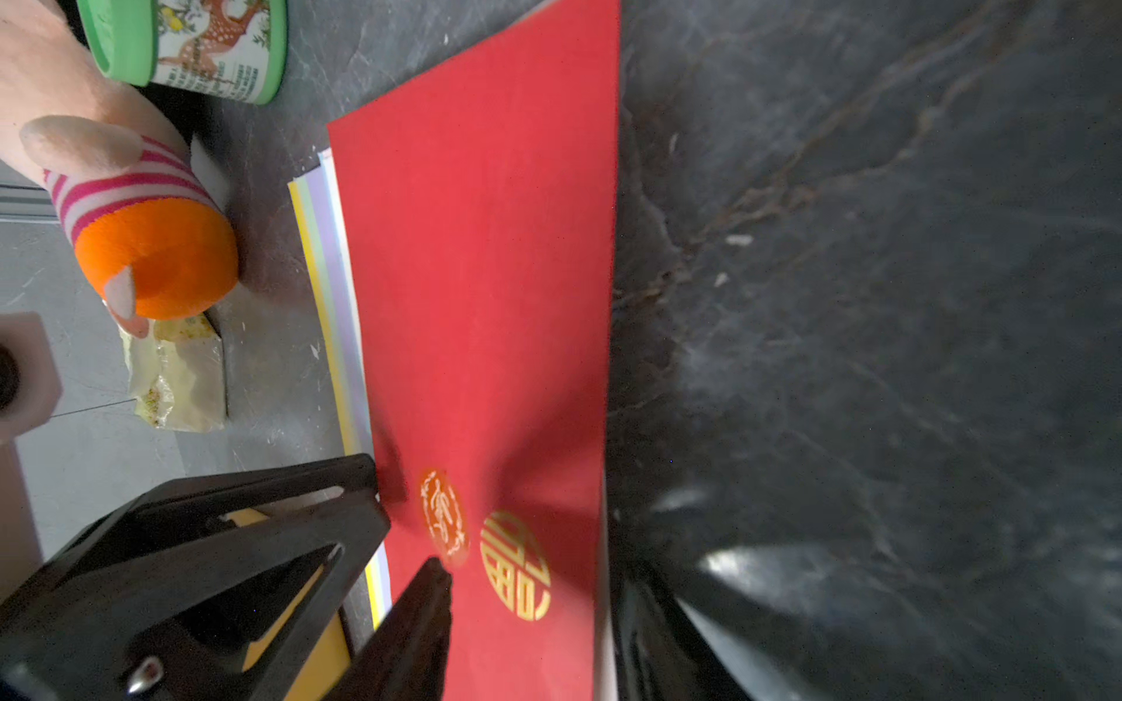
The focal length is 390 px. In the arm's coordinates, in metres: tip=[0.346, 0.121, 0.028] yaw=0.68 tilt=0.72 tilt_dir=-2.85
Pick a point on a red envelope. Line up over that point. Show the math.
Red envelope: pixel (477, 162)
Where the gripper would land: (560, 561)
Gap right in the picture ≈ -0.030 m
Gap up in the picture ≈ 0.092 m
Picture right, in the arm's axes = (cos(yaw), sin(yaw)) = (cos(0.68), sin(0.68)) = (0.778, 0.629)
Picture up, in the arm's axes = (-sin(yaw), cos(yaw)) = (-0.629, 0.778)
Move = gap right × picture right + gap up × picture up = -0.030 × (0.778, 0.629) + 0.092 × (-0.629, 0.778) = (-0.081, 0.053) m
Goal = tip + move = (0.346, 0.121) + (-0.081, 0.053) = (0.265, 0.174) m
Distance to move = √((-0.081)² + 0.053²) = 0.097 m
Lined up before moving (within 0.02 m)? 0.097 ≥ 0.02, so no
